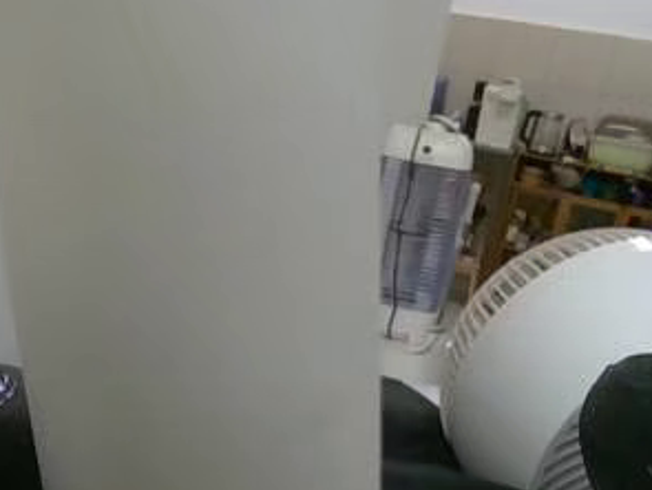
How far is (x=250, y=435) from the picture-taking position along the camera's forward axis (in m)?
0.07

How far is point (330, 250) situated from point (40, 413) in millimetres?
29

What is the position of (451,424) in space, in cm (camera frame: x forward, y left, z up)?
(75.1, -10.5, -15.1)

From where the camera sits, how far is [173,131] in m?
0.06

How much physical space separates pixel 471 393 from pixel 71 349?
67.7 centimetres

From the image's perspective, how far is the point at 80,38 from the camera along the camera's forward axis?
0.06 meters

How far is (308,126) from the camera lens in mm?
63

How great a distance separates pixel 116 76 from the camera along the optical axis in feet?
0.20

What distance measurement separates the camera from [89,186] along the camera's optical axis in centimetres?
6.5

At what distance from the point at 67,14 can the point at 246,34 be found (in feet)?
0.04

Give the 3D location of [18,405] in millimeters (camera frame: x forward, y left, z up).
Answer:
(83, 29, -15)

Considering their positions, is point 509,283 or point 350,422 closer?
point 350,422

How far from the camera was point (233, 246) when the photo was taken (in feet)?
0.21

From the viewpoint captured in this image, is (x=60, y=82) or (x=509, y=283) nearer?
(x=60, y=82)

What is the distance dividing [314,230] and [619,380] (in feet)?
0.17

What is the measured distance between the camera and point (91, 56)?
0.06 m

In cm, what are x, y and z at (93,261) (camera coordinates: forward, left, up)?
(6.6, 1.7, -0.1)

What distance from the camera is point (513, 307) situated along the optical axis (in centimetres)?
72.4

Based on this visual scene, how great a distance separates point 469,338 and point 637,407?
2.188 feet
